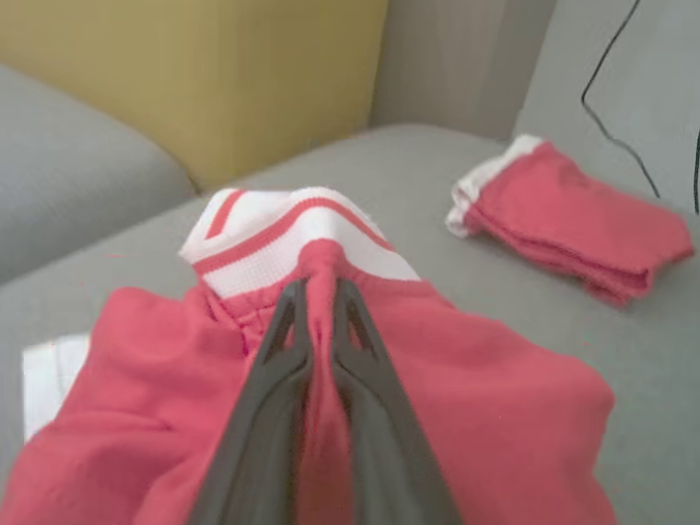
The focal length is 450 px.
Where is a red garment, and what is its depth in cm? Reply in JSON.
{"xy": [582, 228], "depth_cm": 33.5}
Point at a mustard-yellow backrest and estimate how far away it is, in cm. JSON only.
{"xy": [190, 10], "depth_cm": 50.2}
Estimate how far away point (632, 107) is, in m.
0.76
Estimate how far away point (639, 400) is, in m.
0.26
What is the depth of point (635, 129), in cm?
77.1
